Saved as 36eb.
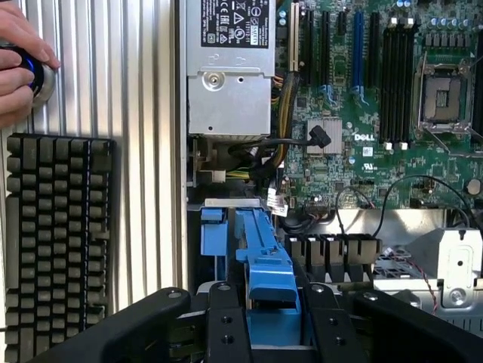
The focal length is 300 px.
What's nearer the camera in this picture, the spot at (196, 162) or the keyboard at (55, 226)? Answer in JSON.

{"answer": "spot at (196, 162)"}

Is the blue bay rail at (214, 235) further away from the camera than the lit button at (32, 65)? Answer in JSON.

{"answer": false}

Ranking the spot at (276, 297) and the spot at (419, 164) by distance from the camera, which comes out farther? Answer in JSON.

{"answer": "spot at (419, 164)"}

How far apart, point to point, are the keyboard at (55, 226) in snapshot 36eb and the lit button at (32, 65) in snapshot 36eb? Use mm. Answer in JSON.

{"answer_mm": 195}

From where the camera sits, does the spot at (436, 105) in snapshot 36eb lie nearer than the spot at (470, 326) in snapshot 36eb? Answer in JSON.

{"answer": false}

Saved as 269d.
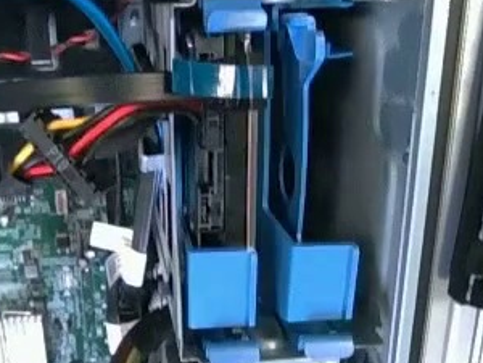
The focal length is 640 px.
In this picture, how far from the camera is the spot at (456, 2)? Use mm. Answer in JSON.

{"answer_mm": 177}

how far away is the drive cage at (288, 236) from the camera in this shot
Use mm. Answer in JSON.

{"answer_mm": 211}

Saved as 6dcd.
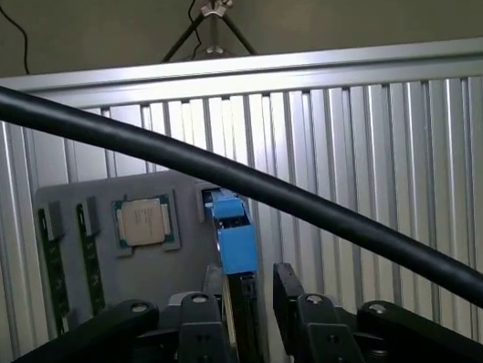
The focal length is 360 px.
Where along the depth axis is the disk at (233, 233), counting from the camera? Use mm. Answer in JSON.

{"answer_mm": 197}

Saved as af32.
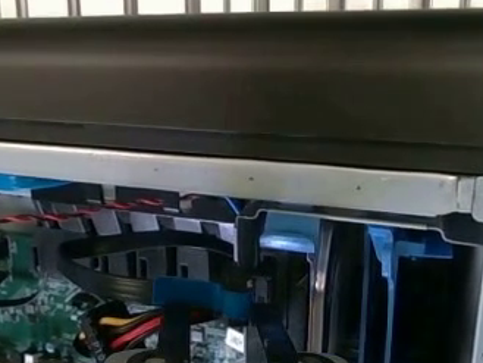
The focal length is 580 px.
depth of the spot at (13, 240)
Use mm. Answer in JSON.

{"answer_mm": 388}

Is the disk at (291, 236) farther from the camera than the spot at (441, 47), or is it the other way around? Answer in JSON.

{"answer": "disk at (291, 236)"}

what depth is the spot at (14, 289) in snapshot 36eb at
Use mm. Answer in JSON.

{"answer_mm": 370}

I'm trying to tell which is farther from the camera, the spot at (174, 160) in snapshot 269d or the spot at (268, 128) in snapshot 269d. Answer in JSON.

{"answer": "spot at (268, 128) in snapshot 269d"}

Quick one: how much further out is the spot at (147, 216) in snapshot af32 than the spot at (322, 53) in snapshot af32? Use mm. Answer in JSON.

{"answer_mm": 109}

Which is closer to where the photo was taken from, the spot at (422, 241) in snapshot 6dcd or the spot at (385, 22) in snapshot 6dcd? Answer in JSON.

{"answer": "spot at (422, 241) in snapshot 6dcd"}

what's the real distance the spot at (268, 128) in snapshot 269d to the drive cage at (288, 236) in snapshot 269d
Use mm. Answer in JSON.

{"answer_mm": 43}

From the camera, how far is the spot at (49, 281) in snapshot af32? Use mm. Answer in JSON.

{"answer_mm": 388}

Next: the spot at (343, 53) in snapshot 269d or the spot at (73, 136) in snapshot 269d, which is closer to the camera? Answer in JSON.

{"answer": "spot at (73, 136) in snapshot 269d"}

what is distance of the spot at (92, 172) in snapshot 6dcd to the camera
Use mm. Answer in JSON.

{"answer_mm": 347}

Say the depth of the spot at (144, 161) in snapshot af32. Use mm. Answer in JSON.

{"answer_mm": 168}

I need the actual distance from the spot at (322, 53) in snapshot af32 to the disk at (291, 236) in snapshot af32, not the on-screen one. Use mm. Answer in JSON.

{"answer_mm": 55}

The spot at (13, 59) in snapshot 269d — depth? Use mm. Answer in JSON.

{"answer_mm": 213}

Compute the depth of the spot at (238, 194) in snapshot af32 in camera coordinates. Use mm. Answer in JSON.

{"answer_mm": 163}

